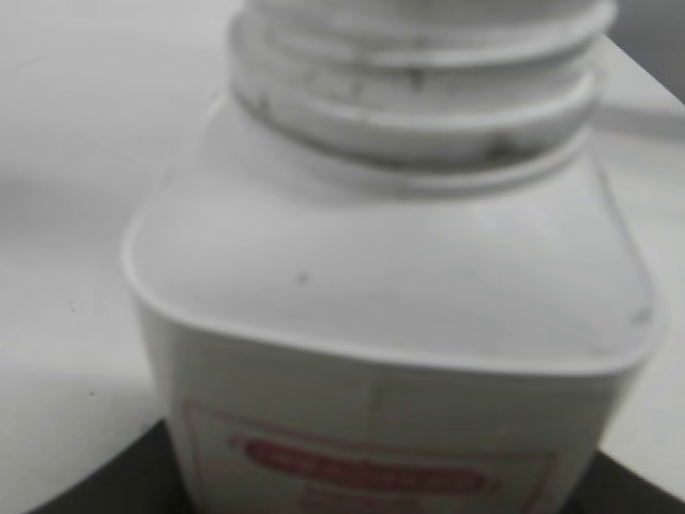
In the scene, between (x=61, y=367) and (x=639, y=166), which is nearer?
(x=61, y=367)

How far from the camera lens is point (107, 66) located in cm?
24.5

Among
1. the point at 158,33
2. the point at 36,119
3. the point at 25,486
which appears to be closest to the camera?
the point at 25,486

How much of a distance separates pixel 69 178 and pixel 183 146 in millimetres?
44

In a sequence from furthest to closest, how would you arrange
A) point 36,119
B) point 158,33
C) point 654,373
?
point 158,33 → point 36,119 → point 654,373

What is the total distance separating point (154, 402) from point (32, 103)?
0.148 metres

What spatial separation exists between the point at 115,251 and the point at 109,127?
7.1 centimetres

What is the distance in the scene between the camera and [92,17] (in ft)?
0.904

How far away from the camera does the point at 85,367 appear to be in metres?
0.134

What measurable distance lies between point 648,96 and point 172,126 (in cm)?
27.3

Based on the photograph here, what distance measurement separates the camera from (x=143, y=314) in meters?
0.146

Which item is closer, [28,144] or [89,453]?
[89,453]

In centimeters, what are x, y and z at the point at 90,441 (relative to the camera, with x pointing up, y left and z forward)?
(-4.6, 5.8, 12.1)

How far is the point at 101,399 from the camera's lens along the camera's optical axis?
5.06 inches

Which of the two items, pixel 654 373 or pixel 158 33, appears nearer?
pixel 654 373

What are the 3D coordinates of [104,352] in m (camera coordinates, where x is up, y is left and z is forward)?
(-0.029, 0.063, 0.138)

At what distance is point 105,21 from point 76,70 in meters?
0.054

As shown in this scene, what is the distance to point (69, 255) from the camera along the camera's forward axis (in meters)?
0.159

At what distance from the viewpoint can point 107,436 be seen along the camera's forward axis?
0.123 metres

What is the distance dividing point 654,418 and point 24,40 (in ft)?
0.957

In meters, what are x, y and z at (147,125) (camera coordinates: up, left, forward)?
(0.048, 0.081, 0.217)

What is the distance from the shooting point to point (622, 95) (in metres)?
0.310

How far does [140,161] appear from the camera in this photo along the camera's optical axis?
19.9 cm
